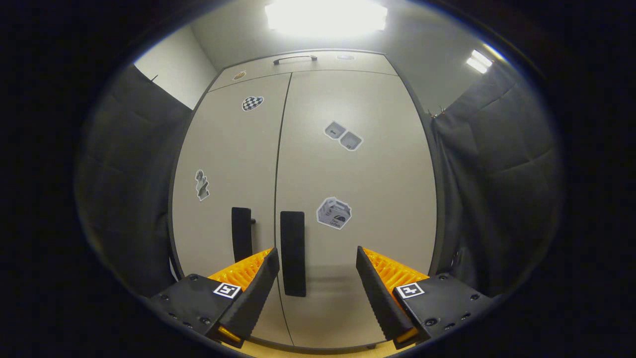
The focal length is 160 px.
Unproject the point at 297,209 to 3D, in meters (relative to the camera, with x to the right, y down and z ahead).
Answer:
(-0.031, 0.043, 0.222)

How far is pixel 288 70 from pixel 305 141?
236mm

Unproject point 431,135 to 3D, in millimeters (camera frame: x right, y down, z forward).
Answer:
(206, -98, 235)

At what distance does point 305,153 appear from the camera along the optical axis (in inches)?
9.42

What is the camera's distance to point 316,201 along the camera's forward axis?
0.22 metres

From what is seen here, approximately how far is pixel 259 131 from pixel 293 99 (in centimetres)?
9.5

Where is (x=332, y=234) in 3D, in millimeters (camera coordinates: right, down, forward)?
(18, 82, 214)

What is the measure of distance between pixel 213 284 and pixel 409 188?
0.862ft

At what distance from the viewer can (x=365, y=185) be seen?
225 millimetres

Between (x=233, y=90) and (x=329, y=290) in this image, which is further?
(x=233, y=90)

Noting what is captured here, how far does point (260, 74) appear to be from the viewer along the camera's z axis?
0.29 metres

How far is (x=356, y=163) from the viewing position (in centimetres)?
23.2

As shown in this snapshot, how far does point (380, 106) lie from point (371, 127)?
6.2 centimetres

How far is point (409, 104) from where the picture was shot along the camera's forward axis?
0.826ft

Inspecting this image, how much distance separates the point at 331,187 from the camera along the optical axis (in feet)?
0.74

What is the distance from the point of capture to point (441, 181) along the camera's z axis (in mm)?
217

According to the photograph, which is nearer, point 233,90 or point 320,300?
point 320,300

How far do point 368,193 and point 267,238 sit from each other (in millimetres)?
165

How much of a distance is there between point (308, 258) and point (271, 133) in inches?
9.10

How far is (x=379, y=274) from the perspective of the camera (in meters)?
0.09
